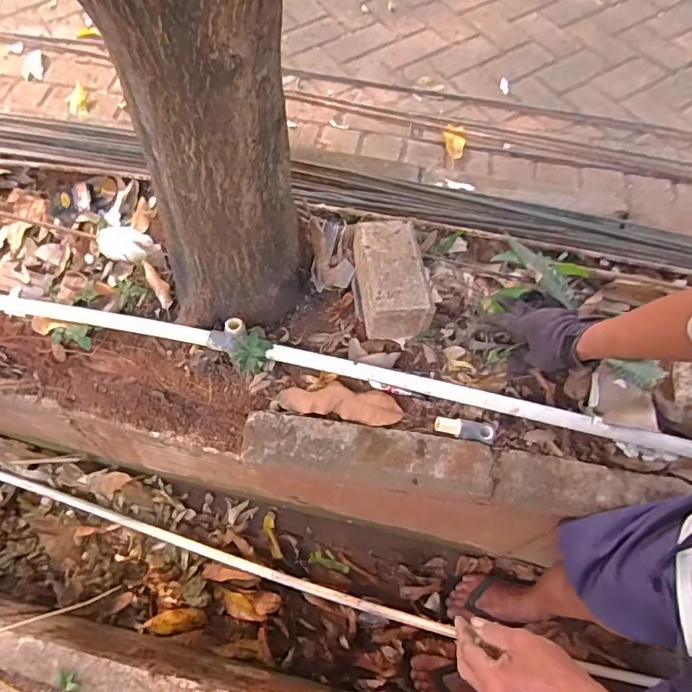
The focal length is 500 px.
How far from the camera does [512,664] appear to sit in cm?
53.0

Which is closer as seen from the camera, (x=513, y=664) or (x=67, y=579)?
(x=513, y=664)

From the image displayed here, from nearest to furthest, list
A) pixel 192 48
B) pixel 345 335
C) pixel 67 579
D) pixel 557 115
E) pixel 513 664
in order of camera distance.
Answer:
pixel 192 48 < pixel 513 664 < pixel 345 335 < pixel 67 579 < pixel 557 115

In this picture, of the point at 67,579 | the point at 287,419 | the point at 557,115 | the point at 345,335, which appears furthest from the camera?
the point at 557,115

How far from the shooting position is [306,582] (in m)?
1.152

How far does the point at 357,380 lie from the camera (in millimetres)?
826

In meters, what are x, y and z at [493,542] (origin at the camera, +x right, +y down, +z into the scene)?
(0.321, 0.433, 1.122)

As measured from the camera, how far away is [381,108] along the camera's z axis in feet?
4.304

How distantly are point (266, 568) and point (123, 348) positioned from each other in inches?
25.27

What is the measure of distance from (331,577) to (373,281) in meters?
0.776

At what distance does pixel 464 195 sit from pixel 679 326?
520 millimetres

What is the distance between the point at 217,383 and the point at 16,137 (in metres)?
0.701

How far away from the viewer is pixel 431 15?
1.555 m

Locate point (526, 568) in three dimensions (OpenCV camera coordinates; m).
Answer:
(0.426, 0.527, 1.215)

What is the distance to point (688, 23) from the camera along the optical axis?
1.542 meters

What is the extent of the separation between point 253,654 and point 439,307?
34.06 inches

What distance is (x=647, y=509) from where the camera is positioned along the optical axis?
701mm

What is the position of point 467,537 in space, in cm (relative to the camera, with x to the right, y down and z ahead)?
(26.5, 42.2, 112.0)

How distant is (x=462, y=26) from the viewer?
1.530 m

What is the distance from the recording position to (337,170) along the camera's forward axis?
1.005 meters

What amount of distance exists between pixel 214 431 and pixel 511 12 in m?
1.562

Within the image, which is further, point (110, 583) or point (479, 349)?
point (110, 583)

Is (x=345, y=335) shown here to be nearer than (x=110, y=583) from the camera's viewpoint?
Yes
